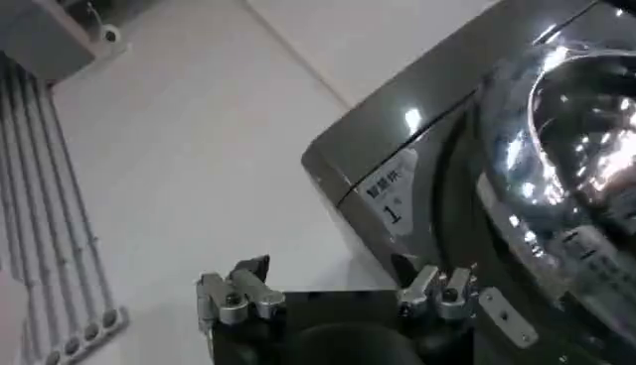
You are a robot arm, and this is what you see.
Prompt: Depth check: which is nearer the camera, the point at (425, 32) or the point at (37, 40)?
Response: the point at (425, 32)

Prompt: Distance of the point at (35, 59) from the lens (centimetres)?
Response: ~213 centimeters

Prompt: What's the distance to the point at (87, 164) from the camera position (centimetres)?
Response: ~182 centimeters

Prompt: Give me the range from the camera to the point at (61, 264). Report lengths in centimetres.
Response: ~156 centimeters

